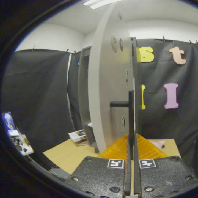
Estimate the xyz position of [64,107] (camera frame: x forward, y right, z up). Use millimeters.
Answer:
(1236, -526, -133)

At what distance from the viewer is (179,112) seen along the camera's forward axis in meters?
0.574

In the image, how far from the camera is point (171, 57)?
1.827 ft

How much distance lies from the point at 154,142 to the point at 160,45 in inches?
43.97

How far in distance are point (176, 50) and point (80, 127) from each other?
5.530 ft

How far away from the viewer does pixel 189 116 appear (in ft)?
1.643

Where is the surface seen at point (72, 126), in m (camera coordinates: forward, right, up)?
(1.296, -0.448, -0.476)

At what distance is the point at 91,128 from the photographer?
26.40 inches

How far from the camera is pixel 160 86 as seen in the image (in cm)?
67.5

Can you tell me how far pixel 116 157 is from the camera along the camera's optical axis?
75 millimetres

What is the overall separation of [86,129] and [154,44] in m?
1.142

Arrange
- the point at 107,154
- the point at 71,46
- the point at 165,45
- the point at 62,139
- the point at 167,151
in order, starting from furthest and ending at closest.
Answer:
1. the point at 71,46
2. the point at 62,139
3. the point at 165,45
4. the point at 167,151
5. the point at 107,154

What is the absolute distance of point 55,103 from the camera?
1.148 m

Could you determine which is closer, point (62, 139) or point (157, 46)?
point (157, 46)

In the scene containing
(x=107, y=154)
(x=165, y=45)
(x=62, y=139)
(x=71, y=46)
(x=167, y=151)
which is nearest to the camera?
(x=107, y=154)

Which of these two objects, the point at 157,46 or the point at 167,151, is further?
the point at 157,46

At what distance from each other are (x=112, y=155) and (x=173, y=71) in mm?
915

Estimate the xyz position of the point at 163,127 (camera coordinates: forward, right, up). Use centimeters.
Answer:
(68.6, 63.4, -35.5)

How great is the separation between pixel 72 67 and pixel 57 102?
0.608 meters

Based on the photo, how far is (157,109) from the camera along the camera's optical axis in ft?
2.354

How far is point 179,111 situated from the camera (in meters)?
0.576

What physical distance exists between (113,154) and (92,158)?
0.028 meters

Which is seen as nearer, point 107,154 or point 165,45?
point 107,154
